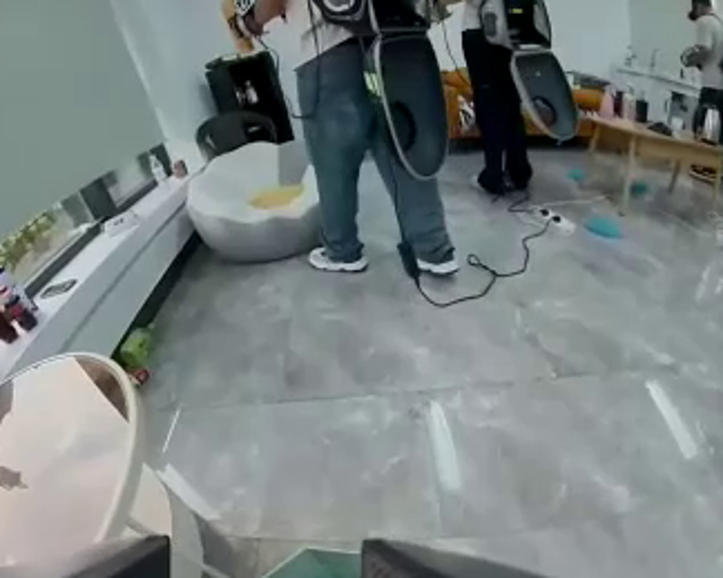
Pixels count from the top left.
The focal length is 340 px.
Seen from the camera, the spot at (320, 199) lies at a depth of 1.38 m.
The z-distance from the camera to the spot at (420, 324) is 1.16 m.
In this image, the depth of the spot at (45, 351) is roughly 0.71 m.
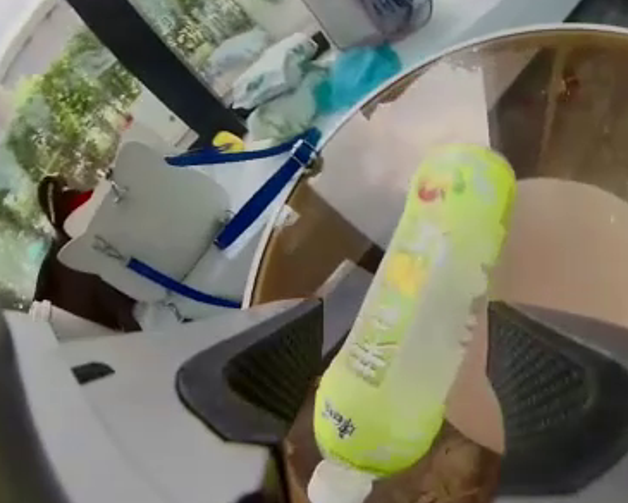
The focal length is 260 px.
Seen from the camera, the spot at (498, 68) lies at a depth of 0.20 m.
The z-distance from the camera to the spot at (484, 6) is 0.28 m.
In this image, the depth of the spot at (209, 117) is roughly 0.48 m.
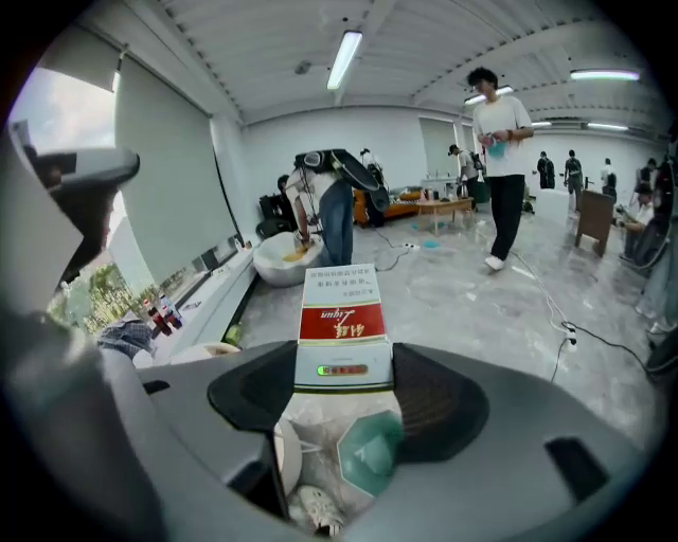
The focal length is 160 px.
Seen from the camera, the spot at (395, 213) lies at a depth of 3.22 m.
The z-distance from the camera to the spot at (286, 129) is 2.58 m.
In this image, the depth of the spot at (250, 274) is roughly 1.78 m.
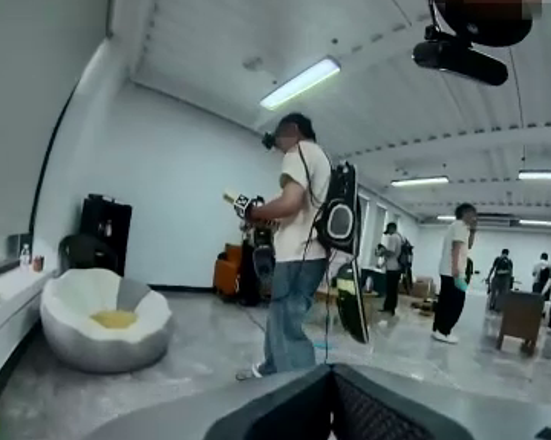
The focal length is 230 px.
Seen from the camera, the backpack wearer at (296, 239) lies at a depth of 1.02 m.
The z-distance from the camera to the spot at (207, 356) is 1.48 m.
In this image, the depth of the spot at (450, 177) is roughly 3.91 m.
